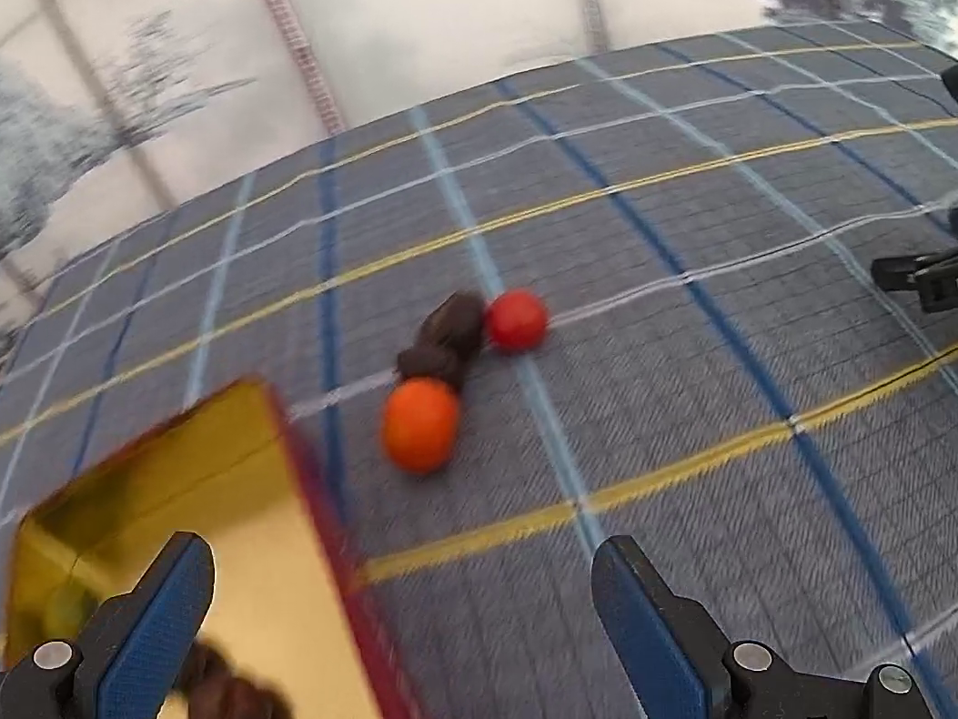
Q1. Does the red tomato at pixel <516, 323> measure less than 0.016 metres from side to side? (yes/no)
A1. No

Q2. dist the dark wrinkled fruit at pixel <455, 327> to the red tomato at pixel <516, 323>, in meters?
A2. 0.030 metres

Q3. I want to know how far the dark wrinkled fruit at pixel <455, 327> is from the camera. Measure in meters.
A3. 0.274 metres

